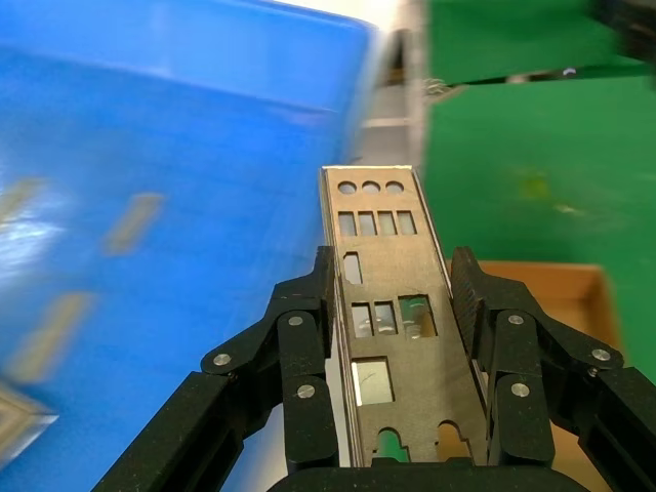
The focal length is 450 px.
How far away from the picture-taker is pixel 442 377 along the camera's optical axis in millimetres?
138

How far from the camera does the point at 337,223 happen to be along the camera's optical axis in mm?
186

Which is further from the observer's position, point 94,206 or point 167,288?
point 94,206

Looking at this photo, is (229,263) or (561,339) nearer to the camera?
(561,339)

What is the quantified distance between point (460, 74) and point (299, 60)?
104.0 cm

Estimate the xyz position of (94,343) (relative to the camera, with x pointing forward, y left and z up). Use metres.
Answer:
(0.225, 0.113, -0.048)

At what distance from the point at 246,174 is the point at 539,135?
0.574m

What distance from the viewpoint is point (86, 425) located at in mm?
201

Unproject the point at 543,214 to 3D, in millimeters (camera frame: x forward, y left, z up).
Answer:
(587, -295, 43)

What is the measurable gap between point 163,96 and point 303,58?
0.389 ft

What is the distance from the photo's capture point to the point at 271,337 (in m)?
0.120

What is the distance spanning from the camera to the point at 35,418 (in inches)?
8.00

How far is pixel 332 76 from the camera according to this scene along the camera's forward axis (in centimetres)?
32.8

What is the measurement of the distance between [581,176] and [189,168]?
55.8cm

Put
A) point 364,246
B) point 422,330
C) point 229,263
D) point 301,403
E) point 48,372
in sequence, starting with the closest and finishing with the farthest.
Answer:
point 301,403 < point 422,330 < point 364,246 < point 48,372 < point 229,263

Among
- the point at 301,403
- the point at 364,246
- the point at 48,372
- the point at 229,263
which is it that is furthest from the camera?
the point at 229,263

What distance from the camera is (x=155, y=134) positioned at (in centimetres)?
33.3

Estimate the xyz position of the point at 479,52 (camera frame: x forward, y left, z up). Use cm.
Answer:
(117.1, -40.7, 52.0)

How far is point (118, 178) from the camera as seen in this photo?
304 millimetres

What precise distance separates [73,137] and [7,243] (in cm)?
9.7

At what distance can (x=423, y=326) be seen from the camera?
0.152 metres

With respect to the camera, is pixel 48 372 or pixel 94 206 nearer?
pixel 48 372

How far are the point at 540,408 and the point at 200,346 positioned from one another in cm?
17.2
